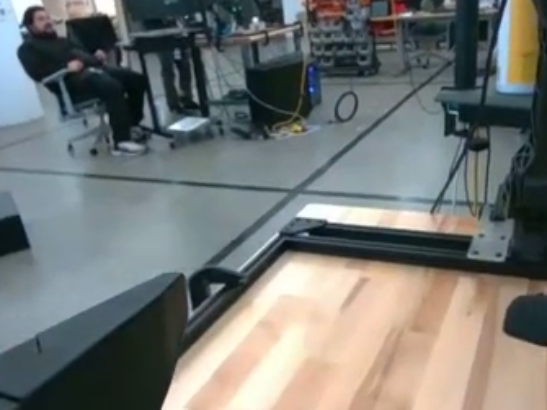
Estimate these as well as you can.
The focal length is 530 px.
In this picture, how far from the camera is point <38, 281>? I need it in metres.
About 2.69 m
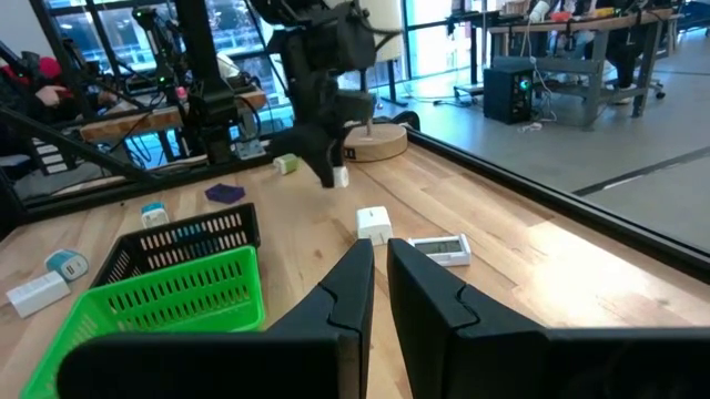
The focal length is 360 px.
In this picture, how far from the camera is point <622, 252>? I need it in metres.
About 0.35 m
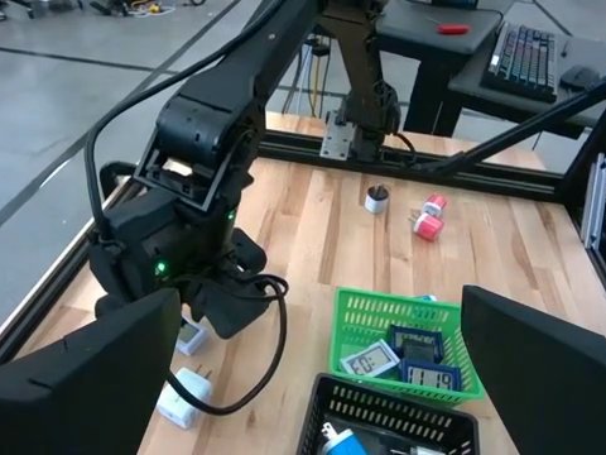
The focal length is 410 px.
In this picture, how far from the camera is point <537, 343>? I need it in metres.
About 0.08 m
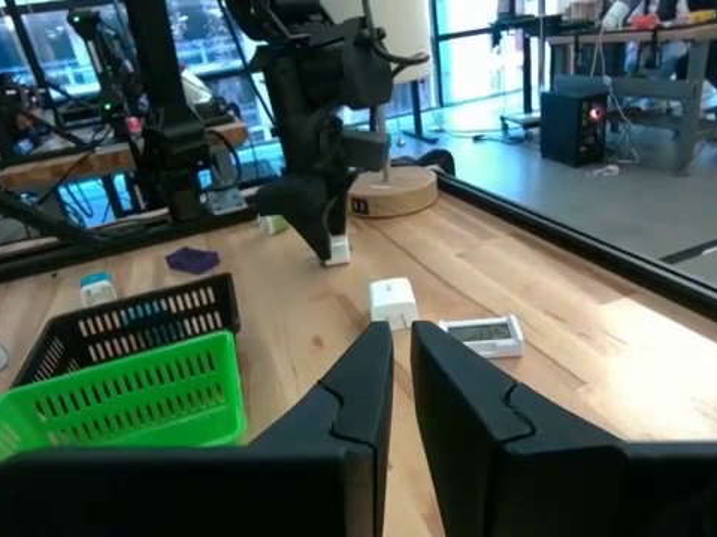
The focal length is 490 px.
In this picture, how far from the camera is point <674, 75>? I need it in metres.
About 3.06 m
